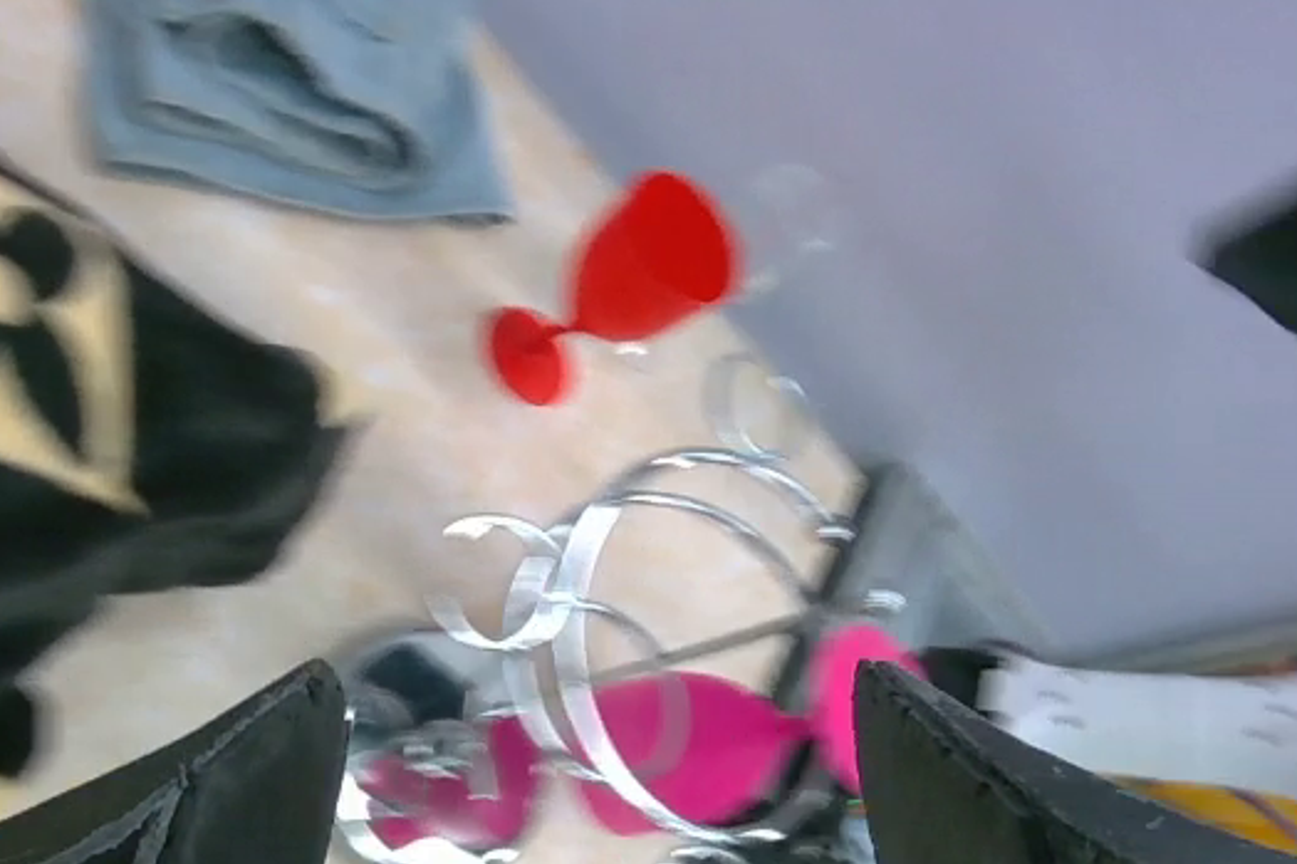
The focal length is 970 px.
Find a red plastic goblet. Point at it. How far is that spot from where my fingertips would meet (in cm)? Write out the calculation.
Where the fingertips would meet: pixel (600, 688), depth ~ 14.9 cm
Red plastic goblet: pixel (662, 253), depth ~ 54.7 cm
Forward = object depth - fingertip depth = 54.7 - 14.9 = 39.8 cm
Right of the fingertips ~ 3.7 cm
Down from the fingertips ~ -19.5 cm
Total distance = sqrt(forward**2 + right**2 + down**2) = sqrt(39.8**2 + 3.7**2 + (-19.5)**2) = 44.5 cm
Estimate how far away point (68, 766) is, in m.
0.434
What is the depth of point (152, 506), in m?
0.331
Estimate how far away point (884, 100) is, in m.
0.699
